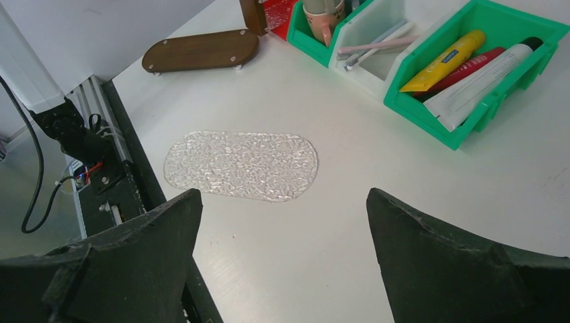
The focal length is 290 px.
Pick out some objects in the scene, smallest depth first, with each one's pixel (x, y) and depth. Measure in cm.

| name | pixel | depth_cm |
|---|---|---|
| white tube | [454, 105] | 35.7 |
| green plastic bin | [503, 25] | 38.4 |
| yellow tube | [456, 54] | 39.2 |
| red tube | [472, 65] | 39.9 |
| white plastic bin | [372, 76] | 43.0 |
| pink toothbrush | [407, 40] | 45.9 |
| clear textured mat | [267, 167] | 47.0 |
| pink mug | [322, 25] | 47.8 |
| green plastic bin | [300, 35] | 52.5 |
| brown wooden board | [234, 48] | 59.9 |

